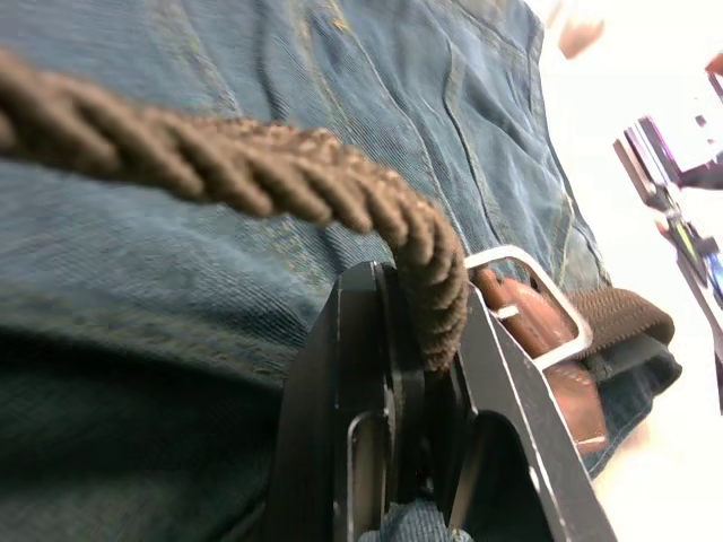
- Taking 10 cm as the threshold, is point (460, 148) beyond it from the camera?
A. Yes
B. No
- A.
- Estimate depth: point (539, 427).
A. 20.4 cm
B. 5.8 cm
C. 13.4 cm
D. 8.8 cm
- B.
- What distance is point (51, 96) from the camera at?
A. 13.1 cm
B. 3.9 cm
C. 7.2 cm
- B.
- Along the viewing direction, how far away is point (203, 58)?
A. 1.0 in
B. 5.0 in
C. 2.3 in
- B.
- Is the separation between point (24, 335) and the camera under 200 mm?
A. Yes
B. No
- A.
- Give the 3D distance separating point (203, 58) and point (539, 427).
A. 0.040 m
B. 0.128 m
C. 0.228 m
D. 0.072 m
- B.
